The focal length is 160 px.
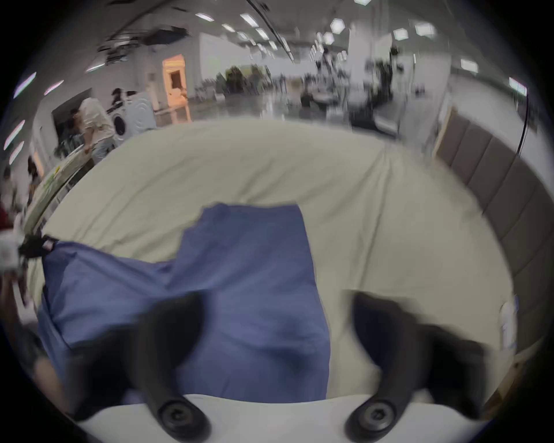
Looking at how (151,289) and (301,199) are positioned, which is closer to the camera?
(151,289)

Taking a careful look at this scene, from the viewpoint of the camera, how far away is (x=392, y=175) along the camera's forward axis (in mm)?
384

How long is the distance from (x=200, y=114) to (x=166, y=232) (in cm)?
401.4

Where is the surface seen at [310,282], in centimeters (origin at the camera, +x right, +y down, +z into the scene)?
(4.1, 7.3, 18.7)

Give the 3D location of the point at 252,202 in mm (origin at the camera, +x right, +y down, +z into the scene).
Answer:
(-43, -35, 281)

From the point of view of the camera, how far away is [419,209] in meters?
0.29

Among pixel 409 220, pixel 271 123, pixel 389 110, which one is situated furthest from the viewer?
pixel 389 110

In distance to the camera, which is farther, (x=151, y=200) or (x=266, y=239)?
(x=151, y=200)

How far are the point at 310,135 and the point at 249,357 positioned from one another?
636 mm

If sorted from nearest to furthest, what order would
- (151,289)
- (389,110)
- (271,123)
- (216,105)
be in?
1. (151,289)
2. (271,123)
3. (389,110)
4. (216,105)

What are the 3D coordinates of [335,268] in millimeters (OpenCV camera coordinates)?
(76, 61, 200)

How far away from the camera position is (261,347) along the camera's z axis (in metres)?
0.13

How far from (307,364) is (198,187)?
341mm

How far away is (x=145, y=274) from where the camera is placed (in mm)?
171

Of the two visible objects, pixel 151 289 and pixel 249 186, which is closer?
pixel 151 289

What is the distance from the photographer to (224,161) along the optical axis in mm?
383

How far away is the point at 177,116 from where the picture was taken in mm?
3134

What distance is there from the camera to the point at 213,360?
12.1 cm

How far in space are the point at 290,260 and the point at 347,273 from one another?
0.08 metres

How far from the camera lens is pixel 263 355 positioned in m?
0.13

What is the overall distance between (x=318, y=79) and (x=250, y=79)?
11.934 ft

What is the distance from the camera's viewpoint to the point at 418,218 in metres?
0.27

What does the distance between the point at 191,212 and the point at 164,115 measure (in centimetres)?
580.5
